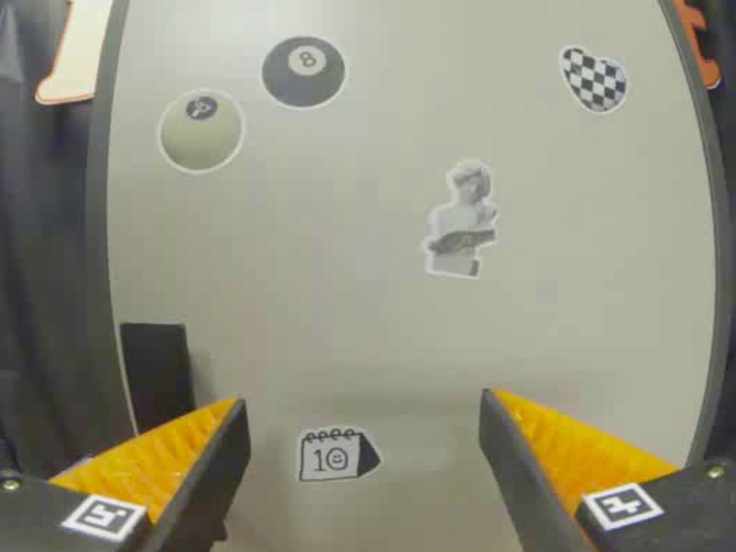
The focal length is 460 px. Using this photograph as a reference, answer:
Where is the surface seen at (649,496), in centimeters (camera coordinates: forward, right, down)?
(8.1, 6.4, 6.2)

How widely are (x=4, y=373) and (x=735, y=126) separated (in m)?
1.606

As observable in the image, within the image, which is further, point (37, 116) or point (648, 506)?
point (37, 116)

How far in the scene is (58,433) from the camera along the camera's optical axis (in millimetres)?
620

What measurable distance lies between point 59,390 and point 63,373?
38 millimetres

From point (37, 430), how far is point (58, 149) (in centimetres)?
56.4

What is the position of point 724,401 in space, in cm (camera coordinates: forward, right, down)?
(92.1, 94.5, 42.9)

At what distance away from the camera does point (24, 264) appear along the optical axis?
1.965 ft

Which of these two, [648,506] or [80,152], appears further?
[80,152]

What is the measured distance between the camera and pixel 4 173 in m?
0.588

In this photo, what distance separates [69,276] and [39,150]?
0.838 feet

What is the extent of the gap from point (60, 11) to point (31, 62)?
0.140 meters

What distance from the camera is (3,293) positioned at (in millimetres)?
586

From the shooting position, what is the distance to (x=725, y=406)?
3.010ft

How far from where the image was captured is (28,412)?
0.605 meters

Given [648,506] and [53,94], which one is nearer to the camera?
[648,506]

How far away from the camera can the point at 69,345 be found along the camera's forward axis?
623 mm

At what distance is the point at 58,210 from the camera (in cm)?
62.2

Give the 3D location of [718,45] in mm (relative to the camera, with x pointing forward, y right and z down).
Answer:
(736, 869, -606)

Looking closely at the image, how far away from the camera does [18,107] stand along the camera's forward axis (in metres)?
0.595

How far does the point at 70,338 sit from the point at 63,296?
0.256 ft
